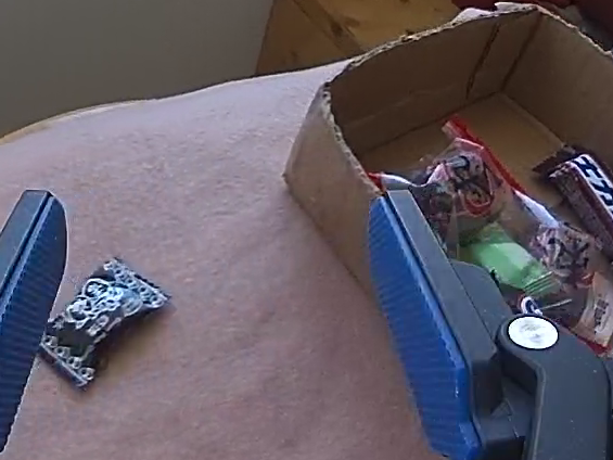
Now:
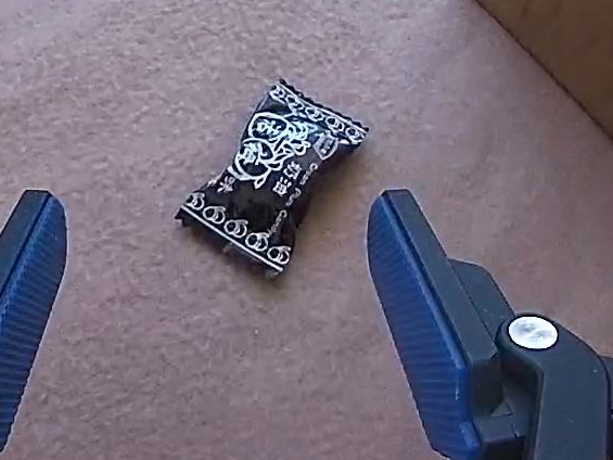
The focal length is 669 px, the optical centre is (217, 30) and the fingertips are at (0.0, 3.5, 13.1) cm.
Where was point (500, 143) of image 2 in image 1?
[279, 318]
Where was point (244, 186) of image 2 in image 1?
[68, 327]
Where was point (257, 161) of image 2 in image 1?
[80, 311]
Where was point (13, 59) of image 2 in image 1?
out of view
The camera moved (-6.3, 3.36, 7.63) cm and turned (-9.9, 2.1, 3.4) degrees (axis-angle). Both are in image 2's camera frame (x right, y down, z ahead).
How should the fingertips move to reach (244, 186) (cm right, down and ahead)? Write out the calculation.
In image 1: (68, 327)
Lens distortion: too large to triangulate
Depth by eye ~ 15.7 cm
Right of the camera = (x - centre x) * depth / focal length = (244 - 217) * 15.7 / 669 = 0.6 cm
Down from the camera = (y - centre y) * depth / focal length = (186 - 30) * 15.7 / 669 = 3.7 cm
From the fingertips = (right, down, depth) - fingertips = (0.6, 3.7, 15.7) - (0.0, 3.5, 13.1) = (0.6, 0.2, 2.6) cm
Is that point where the fingertips would close? no
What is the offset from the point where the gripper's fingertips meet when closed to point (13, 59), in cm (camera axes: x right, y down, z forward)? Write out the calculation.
In image 1: out of view, so can't triangulate
Depth by eye ~ 17.9 cm
Right of the camera = (x - centre x) * depth / focal length = (13 - 217) * 17.9 / 669 = -5.5 cm
Down from the camera = (y - centre y) * depth / focal length = (59 - 30) * 17.9 / 669 = 0.8 cm
From the fingertips = (right, down, depth) - fingertips = (-5.5, 0.8, 17.9) - (0.0, 3.5, 13.1) = (-5.5, -2.7, 4.8) cm
Is that point where the fingertips would close? no
